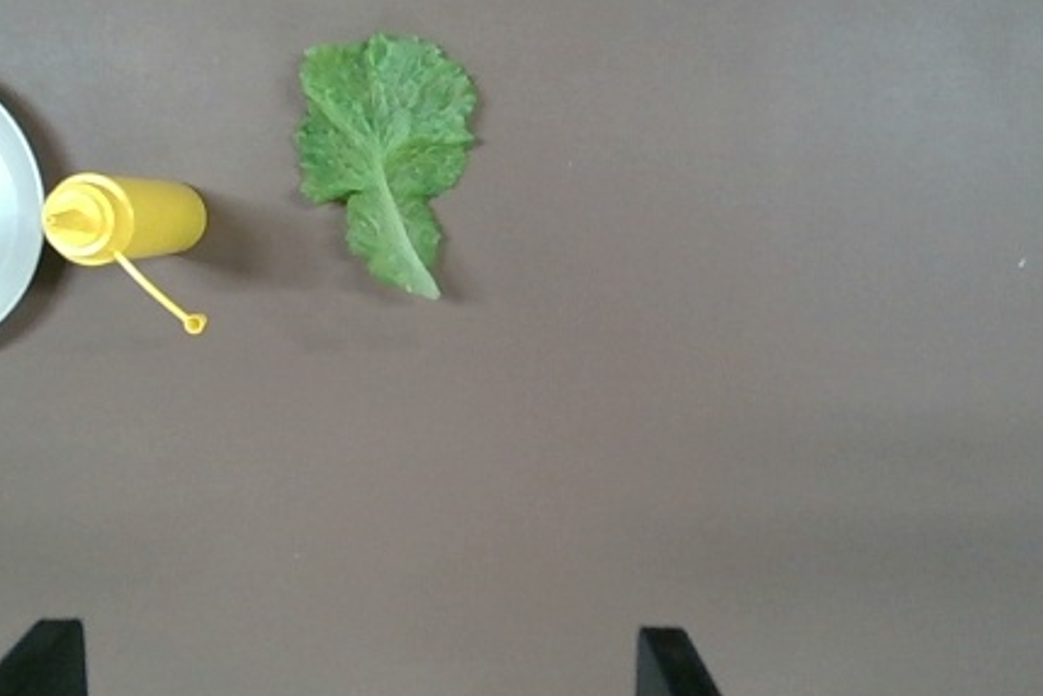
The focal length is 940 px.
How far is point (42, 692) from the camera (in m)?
0.13
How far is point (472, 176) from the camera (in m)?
0.61
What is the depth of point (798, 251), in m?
0.61
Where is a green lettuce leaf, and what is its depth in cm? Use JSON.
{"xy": [385, 137], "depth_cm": 59.4}
